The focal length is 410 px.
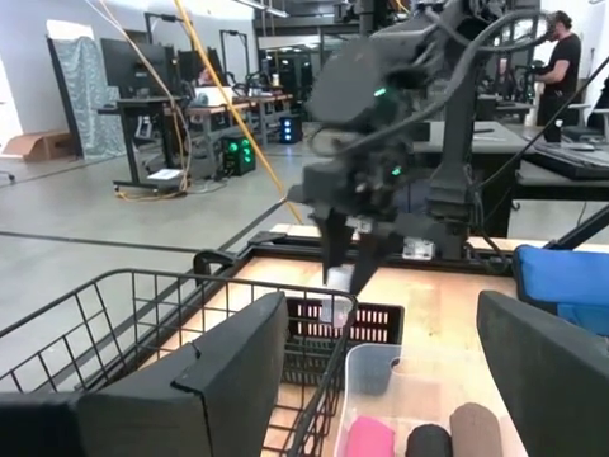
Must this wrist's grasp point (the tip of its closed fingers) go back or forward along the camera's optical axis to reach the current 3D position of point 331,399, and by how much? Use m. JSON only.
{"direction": "forward", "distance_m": 0.288}

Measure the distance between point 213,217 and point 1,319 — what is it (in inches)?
64.70

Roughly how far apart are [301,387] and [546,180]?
3.082 feet

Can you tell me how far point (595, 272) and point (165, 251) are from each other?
2777mm

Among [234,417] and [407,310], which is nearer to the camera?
[234,417]

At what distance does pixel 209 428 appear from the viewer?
62 millimetres

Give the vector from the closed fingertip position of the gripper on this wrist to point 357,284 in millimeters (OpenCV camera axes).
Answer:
(35, 39, 320)

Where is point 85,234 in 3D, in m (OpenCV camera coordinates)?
(-1.678, 0.045, 3.343)

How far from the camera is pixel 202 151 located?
4829 mm

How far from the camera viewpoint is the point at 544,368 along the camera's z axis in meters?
0.072

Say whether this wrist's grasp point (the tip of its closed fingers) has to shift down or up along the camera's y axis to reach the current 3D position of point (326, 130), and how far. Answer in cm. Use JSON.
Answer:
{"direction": "up", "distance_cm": 10.4}

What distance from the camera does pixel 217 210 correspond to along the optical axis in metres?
3.750

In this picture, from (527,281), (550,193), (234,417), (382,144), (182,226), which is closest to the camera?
(234,417)

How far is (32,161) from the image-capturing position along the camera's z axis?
5559 mm

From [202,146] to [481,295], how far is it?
4.946 meters

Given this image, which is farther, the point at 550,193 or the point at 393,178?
the point at 550,193

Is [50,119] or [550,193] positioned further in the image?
[50,119]

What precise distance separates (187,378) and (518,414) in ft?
0.222

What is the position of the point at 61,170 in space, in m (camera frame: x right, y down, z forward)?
(-2.985, -0.714, 5.383)

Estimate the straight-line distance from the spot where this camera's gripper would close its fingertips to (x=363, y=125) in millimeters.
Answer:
263

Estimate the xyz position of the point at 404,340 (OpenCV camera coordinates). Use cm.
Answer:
(12.9, 14.5, 51.8)

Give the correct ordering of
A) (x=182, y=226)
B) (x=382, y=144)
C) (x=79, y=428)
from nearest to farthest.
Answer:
(x=79, y=428) → (x=382, y=144) → (x=182, y=226)

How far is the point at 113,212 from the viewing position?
3.782 m

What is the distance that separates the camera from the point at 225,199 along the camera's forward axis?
402.7 centimetres

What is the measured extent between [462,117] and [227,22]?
540.5 centimetres

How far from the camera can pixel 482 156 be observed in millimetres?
1049

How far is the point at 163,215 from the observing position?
12.122ft
